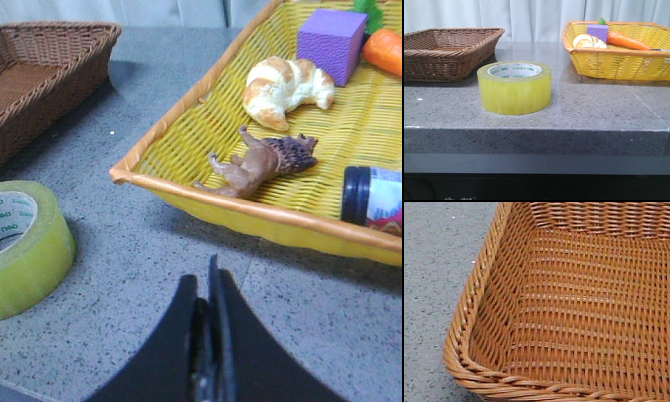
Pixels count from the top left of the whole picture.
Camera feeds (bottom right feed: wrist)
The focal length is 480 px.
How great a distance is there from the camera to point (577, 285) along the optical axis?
457mm

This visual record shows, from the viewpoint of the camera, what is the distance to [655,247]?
20.96 inches

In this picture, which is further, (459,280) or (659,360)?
(459,280)

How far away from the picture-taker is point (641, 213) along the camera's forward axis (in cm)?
53.6

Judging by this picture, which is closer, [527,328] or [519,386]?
[519,386]

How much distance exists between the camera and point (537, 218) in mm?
539

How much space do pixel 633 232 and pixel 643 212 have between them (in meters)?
0.025

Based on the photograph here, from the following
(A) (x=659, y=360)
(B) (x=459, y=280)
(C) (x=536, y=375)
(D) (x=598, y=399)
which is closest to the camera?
(D) (x=598, y=399)

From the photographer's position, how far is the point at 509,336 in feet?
1.254

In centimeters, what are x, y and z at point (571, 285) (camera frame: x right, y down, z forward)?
(3.3, -1.5, 45.6)

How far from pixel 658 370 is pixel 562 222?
0.760ft

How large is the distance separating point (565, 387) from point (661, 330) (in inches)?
6.60

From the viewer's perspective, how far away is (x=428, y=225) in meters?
0.549

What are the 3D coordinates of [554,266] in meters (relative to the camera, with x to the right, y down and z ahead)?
(0.017, -0.036, 0.484)

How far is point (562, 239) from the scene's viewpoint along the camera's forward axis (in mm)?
530

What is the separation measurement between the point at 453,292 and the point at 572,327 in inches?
4.69

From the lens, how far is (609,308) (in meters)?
0.433

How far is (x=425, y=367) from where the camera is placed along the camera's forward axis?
36.8cm

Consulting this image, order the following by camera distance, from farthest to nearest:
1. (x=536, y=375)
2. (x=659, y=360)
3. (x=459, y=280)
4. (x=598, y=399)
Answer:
(x=459, y=280), (x=659, y=360), (x=536, y=375), (x=598, y=399)

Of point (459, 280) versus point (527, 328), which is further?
point (459, 280)

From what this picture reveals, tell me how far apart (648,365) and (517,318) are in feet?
0.370

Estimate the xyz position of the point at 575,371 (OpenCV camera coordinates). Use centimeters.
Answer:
(2.9, 5.2, 36.7)

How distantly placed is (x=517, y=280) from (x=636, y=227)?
17.9cm
